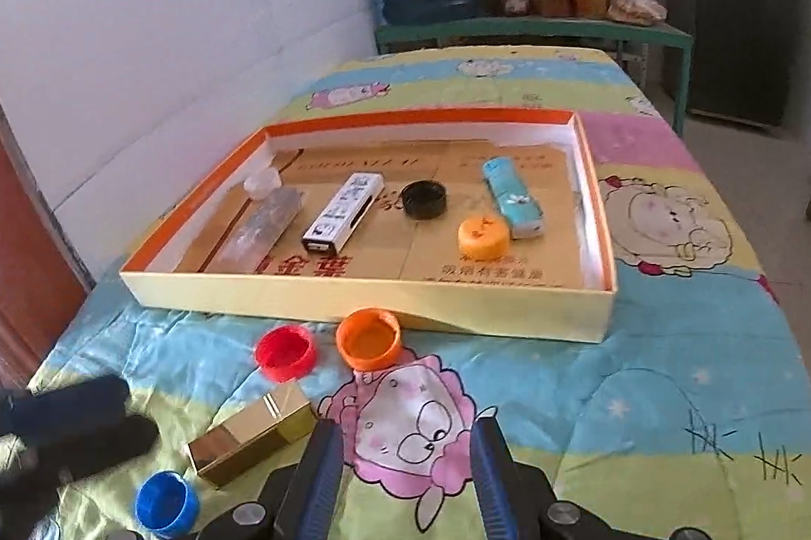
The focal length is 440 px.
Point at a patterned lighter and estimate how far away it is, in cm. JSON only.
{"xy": [519, 206], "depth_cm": 26.0}
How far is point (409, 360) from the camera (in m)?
0.206
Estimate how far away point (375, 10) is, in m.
0.934
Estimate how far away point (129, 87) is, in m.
0.313
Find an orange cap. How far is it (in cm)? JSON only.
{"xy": [483, 235], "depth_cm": 24.5}
